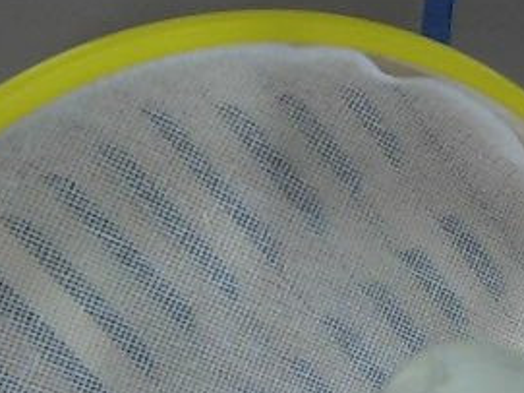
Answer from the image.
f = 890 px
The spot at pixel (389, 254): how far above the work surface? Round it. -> It's 2 centimetres up.
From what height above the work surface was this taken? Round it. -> The camera is at 25 centimetres.
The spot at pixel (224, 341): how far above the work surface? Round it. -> Its height is 2 centimetres.
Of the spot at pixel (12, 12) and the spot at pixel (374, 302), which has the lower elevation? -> It's the spot at pixel (12, 12).
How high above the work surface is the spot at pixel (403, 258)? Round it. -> It's 2 centimetres up.
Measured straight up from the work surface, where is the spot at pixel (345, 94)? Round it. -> Its height is 3 centimetres.
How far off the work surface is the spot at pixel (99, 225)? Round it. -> Its height is 2 centimetres.
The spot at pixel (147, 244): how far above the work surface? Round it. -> Its height is 2 centimetres.
